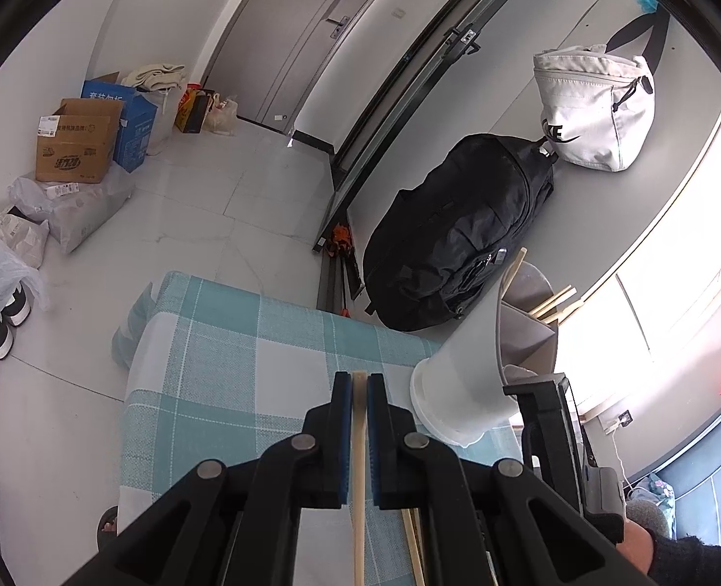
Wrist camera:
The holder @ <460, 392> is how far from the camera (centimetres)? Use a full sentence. The holder @ <460, 392> has a depth from the camera of 25.1 cm.
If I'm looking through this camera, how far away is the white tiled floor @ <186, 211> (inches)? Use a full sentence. Looking through the camera, the white tiled floor @ <186, 211> is about 36.6 in away.
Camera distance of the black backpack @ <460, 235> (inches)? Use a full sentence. The estimated depth of the black backpack @ <460, 235> from the camera is 19.0 in.
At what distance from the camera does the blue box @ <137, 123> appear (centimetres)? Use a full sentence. From the lens, the blue box @ <137, 123> is about 72.5 cm away.
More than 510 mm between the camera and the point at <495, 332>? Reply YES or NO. NO.
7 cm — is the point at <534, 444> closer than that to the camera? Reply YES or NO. NO.
